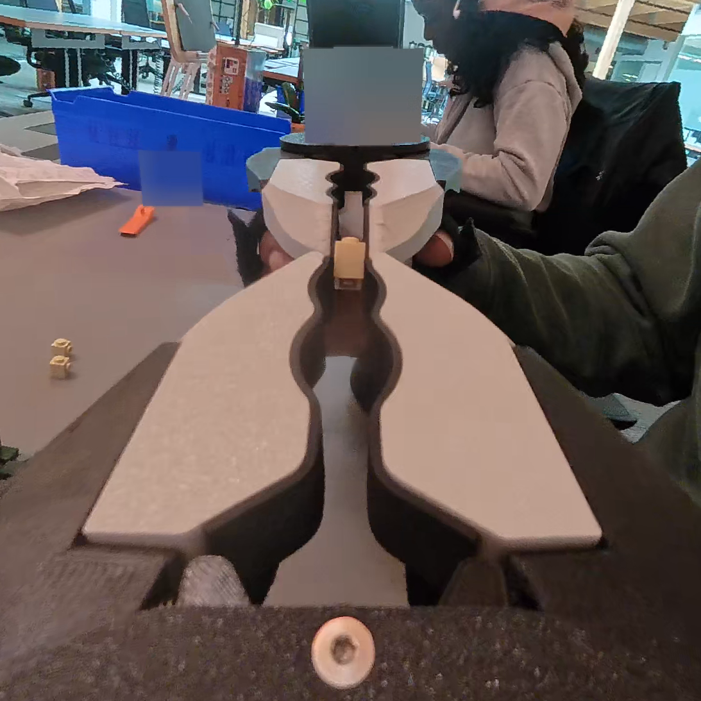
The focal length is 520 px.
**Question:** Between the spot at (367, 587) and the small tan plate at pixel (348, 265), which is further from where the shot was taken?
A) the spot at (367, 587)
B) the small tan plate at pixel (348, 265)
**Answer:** A) the spot at (367, 587)

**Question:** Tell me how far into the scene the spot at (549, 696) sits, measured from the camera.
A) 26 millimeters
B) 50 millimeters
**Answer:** B) 50 millimeters

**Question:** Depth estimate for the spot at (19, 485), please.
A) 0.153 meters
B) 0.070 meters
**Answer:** B) 0.070 meters

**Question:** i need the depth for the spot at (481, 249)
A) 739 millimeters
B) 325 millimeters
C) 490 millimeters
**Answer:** B) 325 millimeters

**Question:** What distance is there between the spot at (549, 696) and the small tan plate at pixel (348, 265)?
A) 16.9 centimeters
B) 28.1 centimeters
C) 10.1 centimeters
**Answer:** C) 10.1 centimeters

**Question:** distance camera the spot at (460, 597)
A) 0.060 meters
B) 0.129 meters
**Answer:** A) 0.060 meters

